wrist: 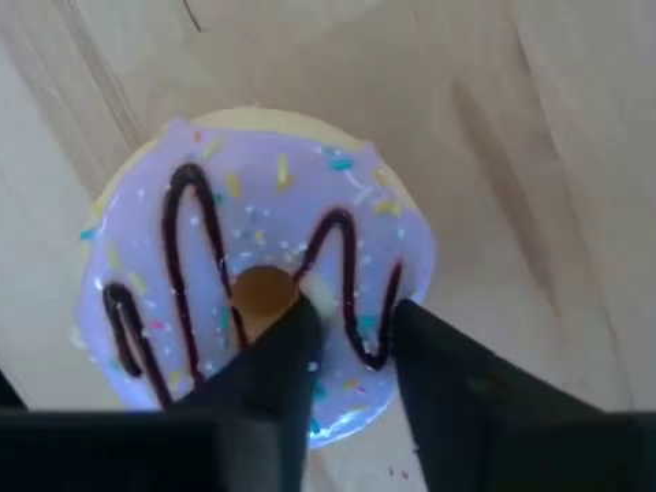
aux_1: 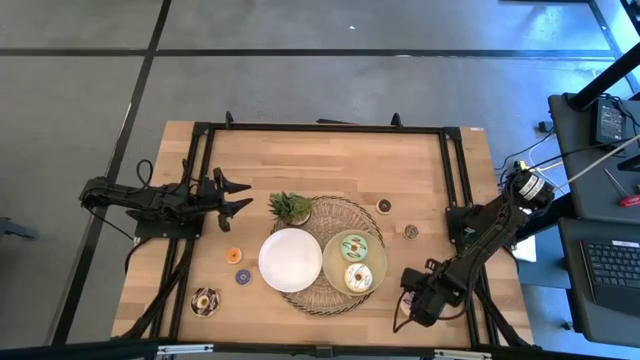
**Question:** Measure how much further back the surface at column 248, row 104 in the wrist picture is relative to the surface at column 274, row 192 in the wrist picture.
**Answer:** 2.9 centimeters

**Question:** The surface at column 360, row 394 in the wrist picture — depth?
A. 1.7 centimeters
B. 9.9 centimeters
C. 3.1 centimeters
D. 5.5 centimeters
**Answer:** B.

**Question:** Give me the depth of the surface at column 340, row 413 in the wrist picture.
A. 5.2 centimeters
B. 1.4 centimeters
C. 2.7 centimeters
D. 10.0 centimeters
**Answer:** D.

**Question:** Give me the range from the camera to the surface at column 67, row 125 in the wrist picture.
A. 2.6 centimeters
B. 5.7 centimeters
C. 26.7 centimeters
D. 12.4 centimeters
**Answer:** D.

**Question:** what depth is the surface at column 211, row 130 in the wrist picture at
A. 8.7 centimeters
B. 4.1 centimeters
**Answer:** A.

